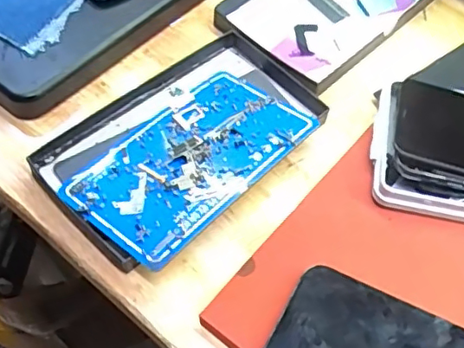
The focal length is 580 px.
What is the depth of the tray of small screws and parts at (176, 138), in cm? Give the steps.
Endpoints: (77, 225), (266, 56)
Real span ≈ 16.3 cm
Apparent span = √((266 − 77)² + (225 − 56)²) = 254 px
Depth = focal length × real span ÷ apparent span = 580 × 16.3 ÷ 254 = 37.2 cm
